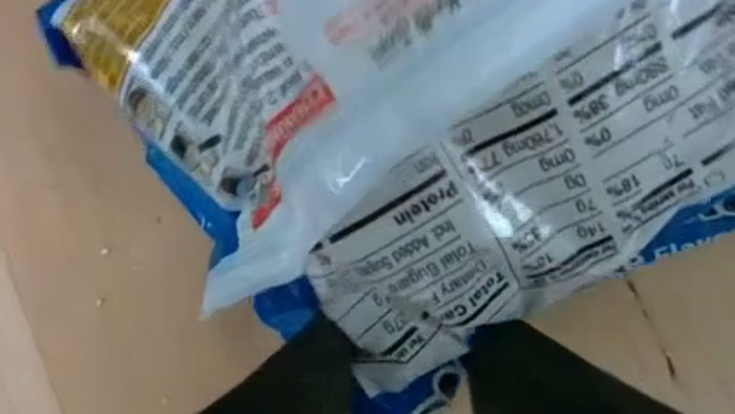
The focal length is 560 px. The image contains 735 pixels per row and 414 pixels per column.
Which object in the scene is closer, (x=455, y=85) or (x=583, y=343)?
(x=455, y=85)

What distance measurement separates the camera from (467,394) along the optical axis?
0.351 feet

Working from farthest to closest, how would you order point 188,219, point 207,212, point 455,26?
point 188,219
point 207,212
point 455,26

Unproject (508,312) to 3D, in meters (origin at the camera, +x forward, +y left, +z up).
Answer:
(0.087, -0.022, -0.016)

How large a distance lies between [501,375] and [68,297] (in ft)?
0.299

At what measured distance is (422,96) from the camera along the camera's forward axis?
0.230 feet

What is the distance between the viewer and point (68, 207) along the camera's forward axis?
4.62 inches

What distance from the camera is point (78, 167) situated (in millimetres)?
117

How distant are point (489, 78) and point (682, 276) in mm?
61

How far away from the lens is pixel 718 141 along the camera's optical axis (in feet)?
0.246

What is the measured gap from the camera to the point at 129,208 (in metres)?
0.116

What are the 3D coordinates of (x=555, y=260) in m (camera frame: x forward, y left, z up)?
(0.082, -0.027, -0.008)

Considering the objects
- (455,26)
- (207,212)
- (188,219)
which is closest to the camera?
(455,26)

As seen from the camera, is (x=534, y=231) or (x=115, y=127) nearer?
(x=534, y=231)

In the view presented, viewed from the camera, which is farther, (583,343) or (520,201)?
(583,343)

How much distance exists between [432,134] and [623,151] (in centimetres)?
2.6

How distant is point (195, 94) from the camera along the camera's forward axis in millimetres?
83

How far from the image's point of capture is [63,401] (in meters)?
0.118

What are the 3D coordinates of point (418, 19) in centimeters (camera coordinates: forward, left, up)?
(6.9, -0.6, 2.3)

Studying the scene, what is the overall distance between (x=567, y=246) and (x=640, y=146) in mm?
17

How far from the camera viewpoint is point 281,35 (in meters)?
0.076

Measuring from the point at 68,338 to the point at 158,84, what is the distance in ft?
0.217
